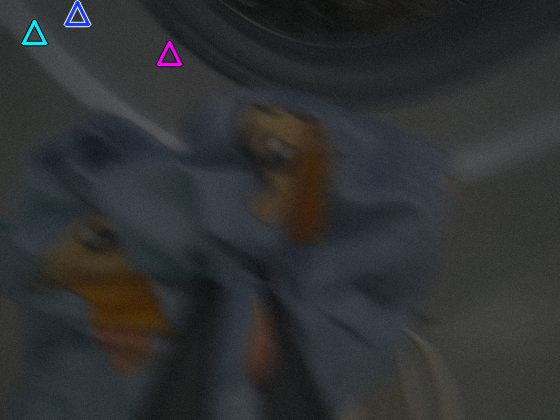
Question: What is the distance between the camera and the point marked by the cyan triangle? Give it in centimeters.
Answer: I'd estimate 16.7 centimeters.

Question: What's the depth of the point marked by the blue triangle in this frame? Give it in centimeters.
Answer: About 17.0 centimeters from the camera.

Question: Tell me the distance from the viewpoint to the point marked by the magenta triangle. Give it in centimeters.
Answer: It's 19.8 centimeters away.

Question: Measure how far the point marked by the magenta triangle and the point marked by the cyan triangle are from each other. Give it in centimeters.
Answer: Estimated: 7.6 centimeters.

